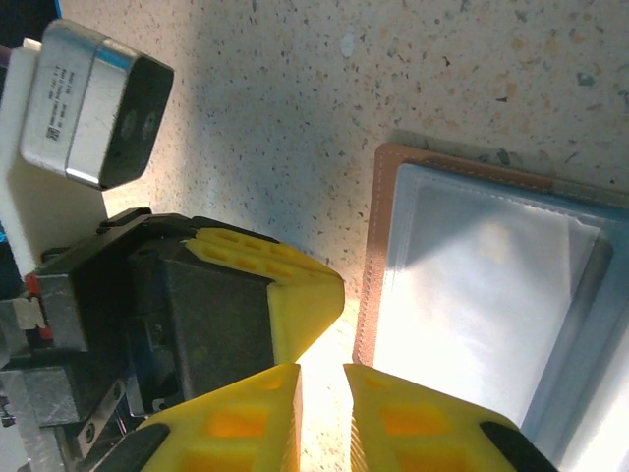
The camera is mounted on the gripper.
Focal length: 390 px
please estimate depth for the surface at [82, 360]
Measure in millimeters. 107 millimeters
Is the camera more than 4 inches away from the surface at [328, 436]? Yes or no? Yes
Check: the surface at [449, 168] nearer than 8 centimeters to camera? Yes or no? No
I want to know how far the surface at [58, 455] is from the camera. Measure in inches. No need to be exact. 4 inches
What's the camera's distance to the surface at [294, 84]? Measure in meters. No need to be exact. 0.17 meters
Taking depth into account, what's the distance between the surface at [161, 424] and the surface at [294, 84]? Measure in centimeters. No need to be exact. 15 centimeters
